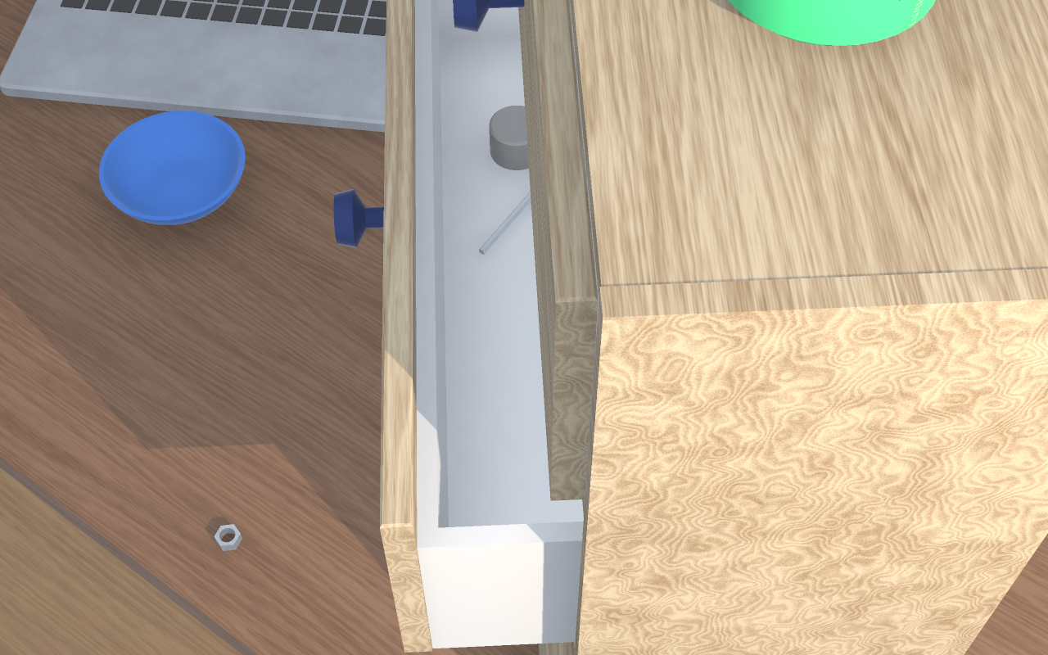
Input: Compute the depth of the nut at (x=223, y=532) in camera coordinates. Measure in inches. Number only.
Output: 31.1
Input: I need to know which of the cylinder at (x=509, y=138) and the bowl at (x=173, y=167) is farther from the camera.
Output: bowl
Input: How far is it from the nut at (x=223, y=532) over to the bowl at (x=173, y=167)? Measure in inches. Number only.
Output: 11.1
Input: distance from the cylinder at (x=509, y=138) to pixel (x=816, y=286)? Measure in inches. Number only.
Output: 15.0
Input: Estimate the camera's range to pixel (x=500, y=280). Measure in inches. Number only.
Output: 28.0
